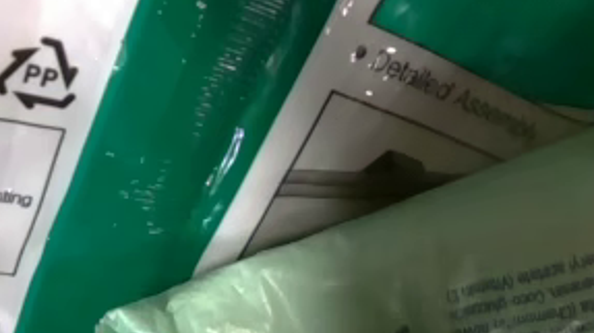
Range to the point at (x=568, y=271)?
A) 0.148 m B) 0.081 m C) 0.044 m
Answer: B) 0.081 m
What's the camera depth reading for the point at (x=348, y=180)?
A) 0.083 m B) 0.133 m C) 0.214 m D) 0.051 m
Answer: A) 0.083 m
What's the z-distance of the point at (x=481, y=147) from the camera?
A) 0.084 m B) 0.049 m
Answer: A) 0.084 m
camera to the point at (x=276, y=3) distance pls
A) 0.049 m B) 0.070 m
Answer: B) 0.070 m
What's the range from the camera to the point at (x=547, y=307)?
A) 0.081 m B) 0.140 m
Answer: A) 0.081 m
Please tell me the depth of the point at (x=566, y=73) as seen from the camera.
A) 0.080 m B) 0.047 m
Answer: A) 0.080 m
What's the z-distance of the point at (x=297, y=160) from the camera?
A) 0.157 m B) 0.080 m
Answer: B) 0.080 m
